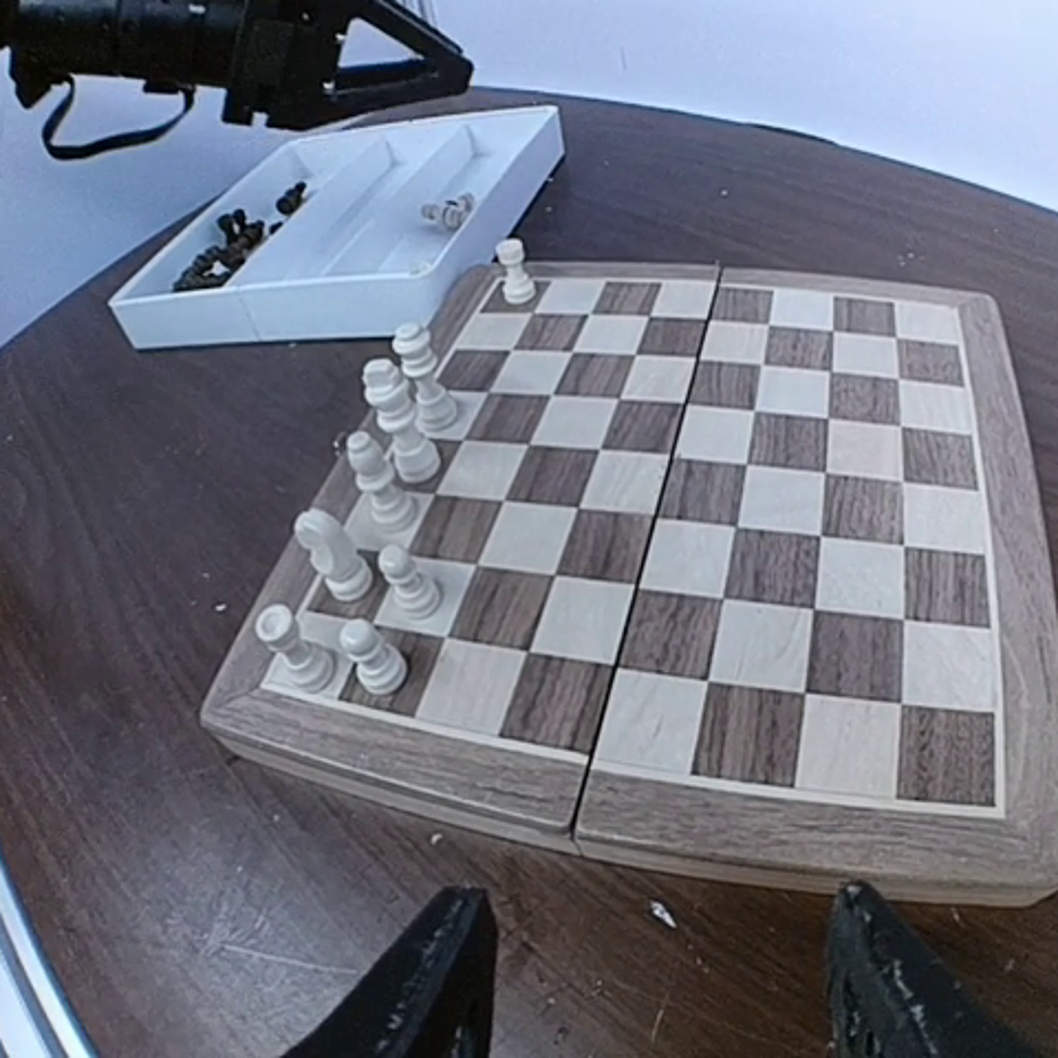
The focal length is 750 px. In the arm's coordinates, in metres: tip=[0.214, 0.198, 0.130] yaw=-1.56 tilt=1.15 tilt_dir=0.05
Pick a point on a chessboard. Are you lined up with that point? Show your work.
Chessboard: at (737, 640)
Going straight down, the gripper lands at: (694, 1004)
Error right in the image ≈ 0.018 m
Error up in the image ≈ 0.107 m
Image right, in the arm's axes = (cos(yaw), sin(yaw)) = (cos(-1.56), sin(-1.56)) = (0.011, -1.000)
Image up, in the arm's axes = (-sin(yaw), cos(yaw)) = (1.000, 0.011)
Move = error right · image right + error up · image up = 0.018 · (0.011, -1.000) + 0.107 · (1.000, 0.011) = (0.107, -0.017) m
Target = tip + move = (0.214, 0.198) + (0.107, -0.017) = (0.321, 0.181) m
Length of the move = √(0.107² + (-0.017)²) = 0.108 m
Lined up (within 0.02 m)? 0.108 ≥ 0.02, so no
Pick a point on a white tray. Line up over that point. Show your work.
White tray: at (364, 292)
Going straight down, the gripper lands at: (694, 1004)
Error right in the image ≈ -0.161 m
Error up in the image ≈ 0.330 m
Image right, in the arm's axes = (cos(yaw), sin(yaw)) = (cos(-1.56), sin(-1.56)) = (0.011, -1.000)
Image up, in the arm's axes = (-sin(yaw), cos(yaw)) = (1.000, 0.011)
Move = error right · image right + error up · image up = -0.161 · (0.011, -1.000) + 0.330 · (1.000, 0.011) = (0.328, 0.165) m
Target = tip + move = (0.214, 0.198) + (0.328, 0.165) = (0.542, 0.363) m
Length of the move = √(0.328² + 0.165²) = 0.367 m
Already lined up (within 0.02 m)? 0.367 ≥ 0.02, so no
